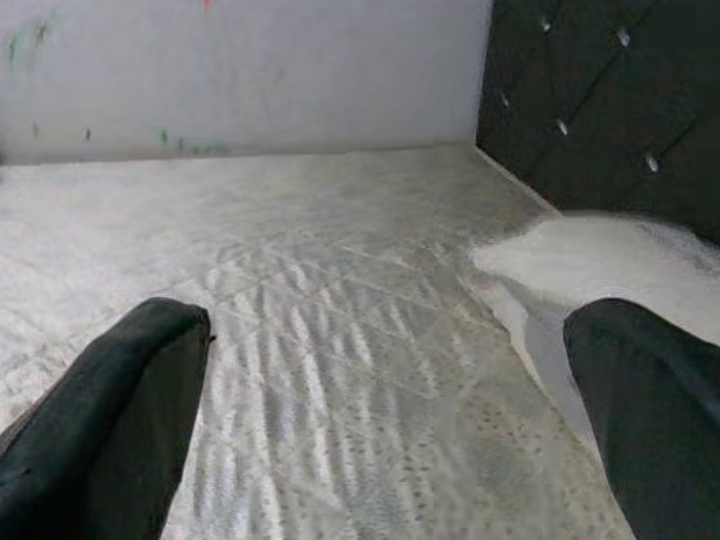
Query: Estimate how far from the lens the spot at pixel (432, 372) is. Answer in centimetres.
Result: Roughly 72.0 cm.
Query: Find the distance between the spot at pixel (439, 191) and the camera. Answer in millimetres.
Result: Roughly 1277 mm.
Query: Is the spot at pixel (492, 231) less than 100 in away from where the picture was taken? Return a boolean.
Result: True
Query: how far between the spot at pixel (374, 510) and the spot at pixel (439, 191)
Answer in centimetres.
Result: Roughly 86.9 cm.
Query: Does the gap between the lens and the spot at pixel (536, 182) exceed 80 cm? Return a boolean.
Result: True
